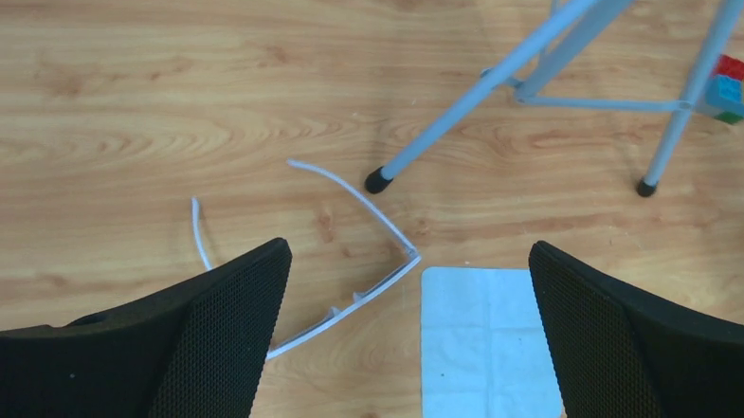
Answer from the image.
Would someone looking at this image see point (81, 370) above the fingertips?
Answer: No.
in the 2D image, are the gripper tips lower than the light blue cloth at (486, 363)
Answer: No.
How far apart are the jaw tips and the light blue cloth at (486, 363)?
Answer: 0.274 metres.
